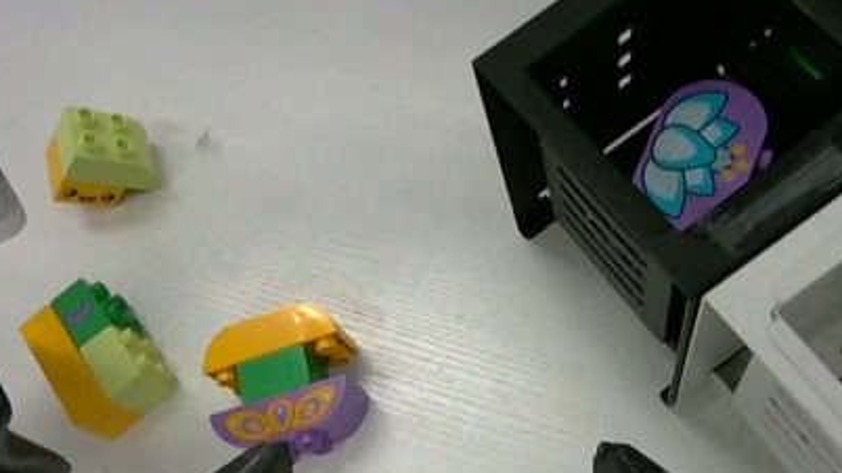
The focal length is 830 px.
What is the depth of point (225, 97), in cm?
44.8
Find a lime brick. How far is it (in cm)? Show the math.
Pixel: (103, 147)
Endpoints: (56, 144), (152, 152)
Size in pixels = √((152 - 56)² + (152 - 144)²) = 96 px
Real size ≈ 4.6 cm
Distance from the camera = focal length · real size / size in pixels = 830 · 4.6 / 96 = 39.8 cm
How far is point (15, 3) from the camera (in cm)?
50.7
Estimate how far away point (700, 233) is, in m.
0.231
